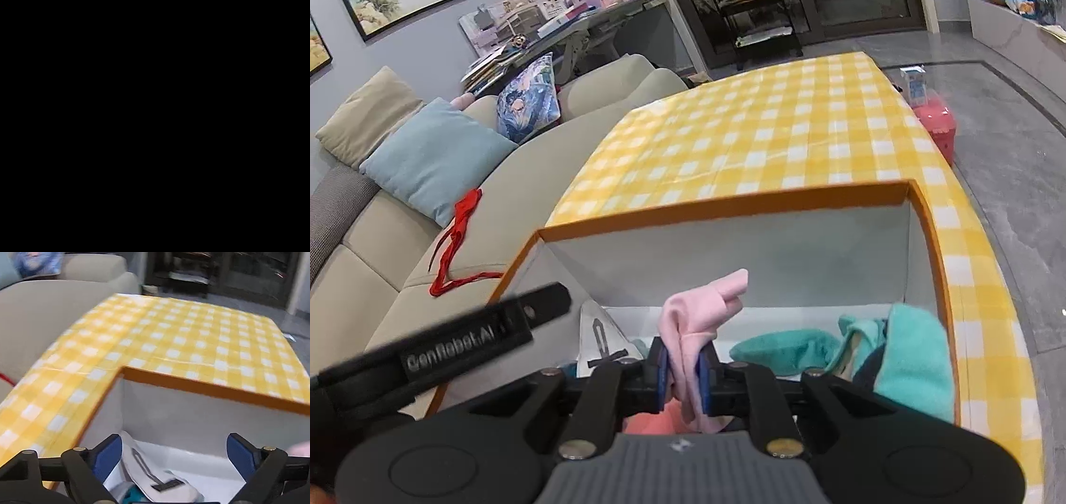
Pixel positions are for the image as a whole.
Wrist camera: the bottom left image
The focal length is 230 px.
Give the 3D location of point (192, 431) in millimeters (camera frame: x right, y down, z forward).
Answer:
(44, 63, 273)

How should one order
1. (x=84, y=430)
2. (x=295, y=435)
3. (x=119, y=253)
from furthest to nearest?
1. (x=119, y=253)
2. (x=295, y=435)
3. (x=84, y=430)

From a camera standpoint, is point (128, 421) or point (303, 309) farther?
point (303, 309)

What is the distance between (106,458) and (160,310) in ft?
2.103

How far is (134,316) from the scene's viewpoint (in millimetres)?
644

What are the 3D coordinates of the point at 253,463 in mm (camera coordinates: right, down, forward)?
(46, 40, 98)

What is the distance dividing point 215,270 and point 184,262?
34.0cm

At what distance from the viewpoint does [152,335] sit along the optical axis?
22.11 inches

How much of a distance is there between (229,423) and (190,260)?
2370 millimetres

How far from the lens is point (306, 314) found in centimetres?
221.2

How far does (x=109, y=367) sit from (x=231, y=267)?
2419mm

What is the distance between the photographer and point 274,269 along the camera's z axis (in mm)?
2213

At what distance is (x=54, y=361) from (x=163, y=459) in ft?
0.969

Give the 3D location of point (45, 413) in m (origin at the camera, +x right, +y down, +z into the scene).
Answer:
(-0.168, 0.053, 0.331)

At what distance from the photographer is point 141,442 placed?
0.993 ft

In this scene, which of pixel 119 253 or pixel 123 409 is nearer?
pixel 123 409

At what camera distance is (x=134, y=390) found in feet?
0.839

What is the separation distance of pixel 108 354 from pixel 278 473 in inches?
17.28

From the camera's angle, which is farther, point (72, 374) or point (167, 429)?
point (72, 374)

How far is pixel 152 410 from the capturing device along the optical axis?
26.6cm

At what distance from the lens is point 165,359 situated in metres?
0.478

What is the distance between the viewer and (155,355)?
1.597 feet

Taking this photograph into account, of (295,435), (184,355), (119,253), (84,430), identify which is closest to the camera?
(84,430)
